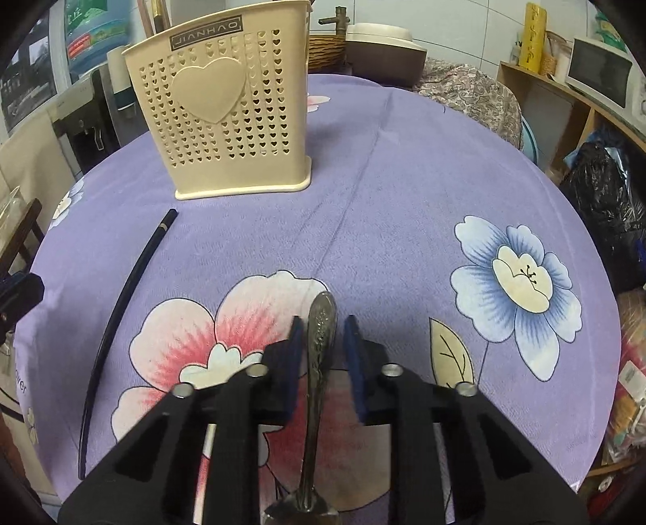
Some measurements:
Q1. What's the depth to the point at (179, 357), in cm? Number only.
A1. 12

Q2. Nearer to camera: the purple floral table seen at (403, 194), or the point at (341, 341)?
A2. point at (341, 341)

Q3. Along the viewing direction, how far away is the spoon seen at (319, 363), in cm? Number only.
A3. 12

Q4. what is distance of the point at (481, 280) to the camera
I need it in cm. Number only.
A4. 15

